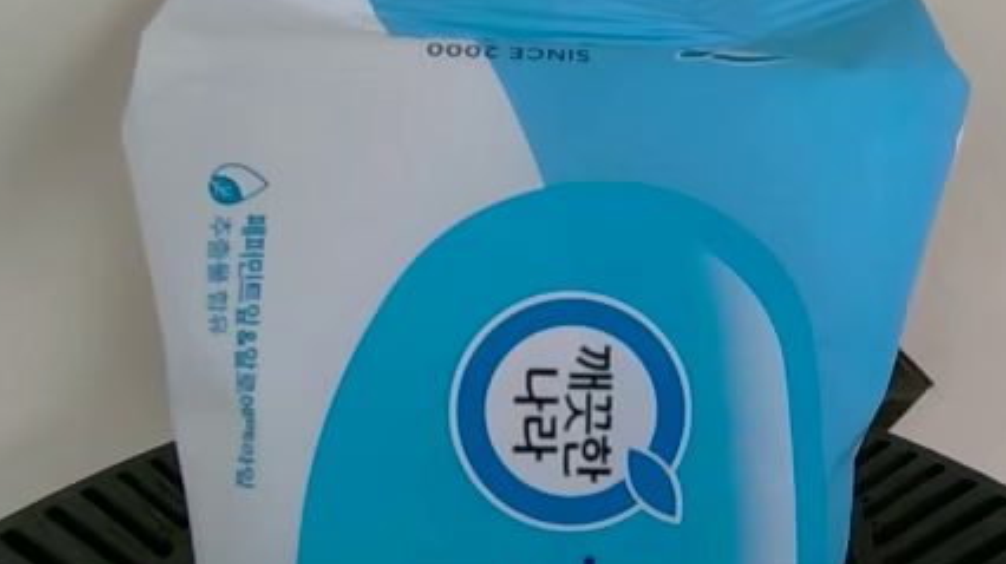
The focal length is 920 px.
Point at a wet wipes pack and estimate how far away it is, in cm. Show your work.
Location: (534, 230)
Edges: (176, 419), (863, 430)
Apparent size = √((863 - 176)² + (430 - 419)²) = 687 px
True size ≈ 6.1 cm
Depth = focal length · true size / apparent size = 920 · 6.1 / 687 = 8.2 cm
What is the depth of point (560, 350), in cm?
8.0
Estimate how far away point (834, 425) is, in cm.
8.2
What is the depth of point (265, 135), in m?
0.078
